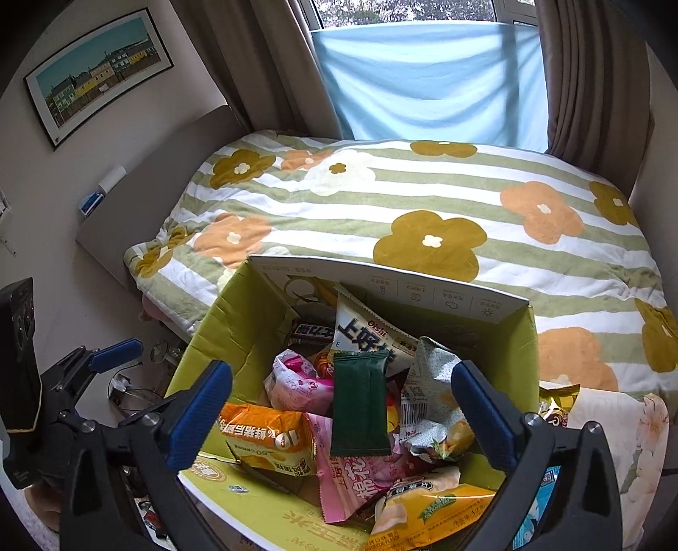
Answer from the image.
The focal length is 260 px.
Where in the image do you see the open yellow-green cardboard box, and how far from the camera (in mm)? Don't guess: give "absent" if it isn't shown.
[237, 326], 295 mm
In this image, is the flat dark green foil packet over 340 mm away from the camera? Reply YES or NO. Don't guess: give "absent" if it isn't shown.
NO.
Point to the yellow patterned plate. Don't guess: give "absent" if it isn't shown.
absent
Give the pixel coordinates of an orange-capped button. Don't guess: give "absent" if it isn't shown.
absent
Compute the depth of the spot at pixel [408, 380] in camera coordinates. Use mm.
214 mm.
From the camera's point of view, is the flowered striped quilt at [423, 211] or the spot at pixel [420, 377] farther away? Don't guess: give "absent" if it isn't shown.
The flowered striped quilt at [423, 211].
